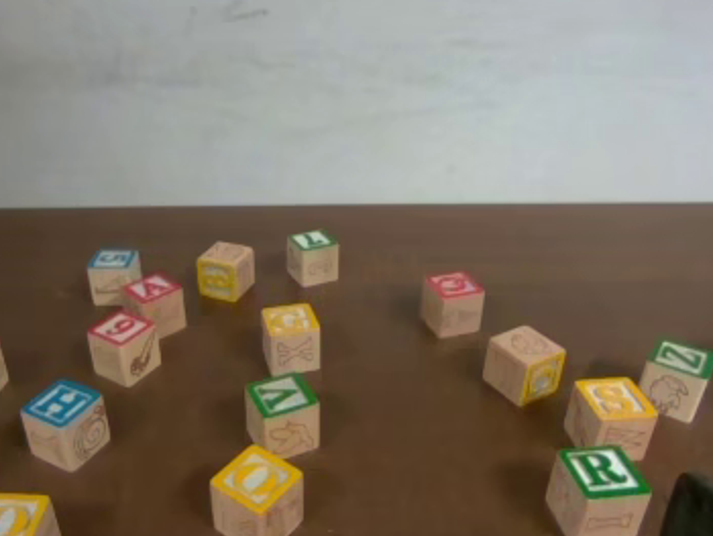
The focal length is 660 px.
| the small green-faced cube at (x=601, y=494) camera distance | 0.282 metres |
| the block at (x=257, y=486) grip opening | 0.043 metres |
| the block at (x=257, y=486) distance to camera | 0.288 metres |
